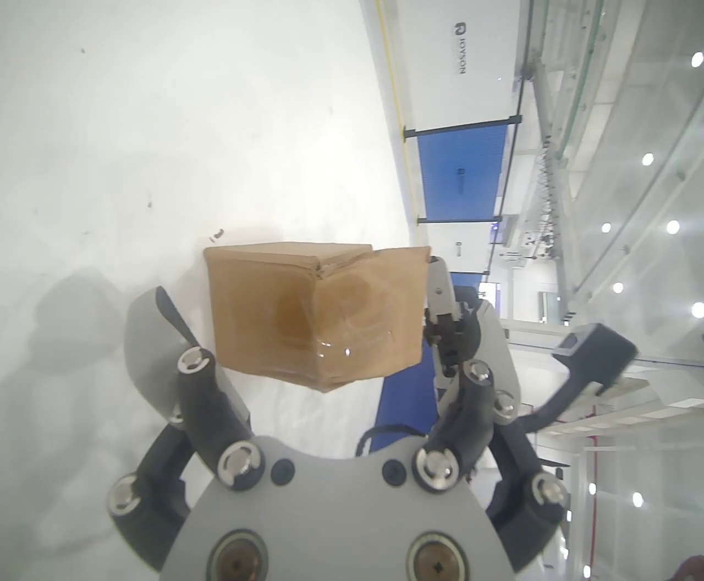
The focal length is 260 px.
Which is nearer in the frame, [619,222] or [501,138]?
[501,138]

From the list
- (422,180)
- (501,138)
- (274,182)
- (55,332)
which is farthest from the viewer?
(422,180)

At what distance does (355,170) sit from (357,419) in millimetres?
402

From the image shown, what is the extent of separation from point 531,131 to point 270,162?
21.418 feet

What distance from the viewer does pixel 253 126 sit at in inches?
7.09

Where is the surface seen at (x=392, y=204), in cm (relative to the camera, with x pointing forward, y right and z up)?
(55.3, 10.8, 18.1)

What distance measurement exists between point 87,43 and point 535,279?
752.8cm

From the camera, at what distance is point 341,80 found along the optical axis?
29.3cm

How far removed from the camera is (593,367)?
177mm

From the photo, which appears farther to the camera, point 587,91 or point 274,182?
point 587,91

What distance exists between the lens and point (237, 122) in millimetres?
167

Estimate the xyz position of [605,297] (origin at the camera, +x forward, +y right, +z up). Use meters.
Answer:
(5.463, 5.800, -0.157)

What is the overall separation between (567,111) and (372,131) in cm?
630.9

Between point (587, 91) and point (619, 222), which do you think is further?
point (619, 222)

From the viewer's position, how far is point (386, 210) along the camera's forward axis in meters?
0.510

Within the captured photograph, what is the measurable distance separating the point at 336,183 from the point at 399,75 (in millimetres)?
3173

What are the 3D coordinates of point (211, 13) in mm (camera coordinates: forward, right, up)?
(139, -75, 160)

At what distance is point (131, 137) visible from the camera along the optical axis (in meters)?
0.113

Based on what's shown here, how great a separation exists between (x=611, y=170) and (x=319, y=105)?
7033 mm

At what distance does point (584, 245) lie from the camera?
546.7cm

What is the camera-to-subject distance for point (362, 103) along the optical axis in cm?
35.5

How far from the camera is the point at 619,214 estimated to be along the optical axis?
4.671 m

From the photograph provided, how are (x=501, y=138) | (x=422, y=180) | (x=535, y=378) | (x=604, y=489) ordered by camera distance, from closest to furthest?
(x=501, y=138) < (x=422, y=180) < (x=604, y=489) < (x=535, y=378)
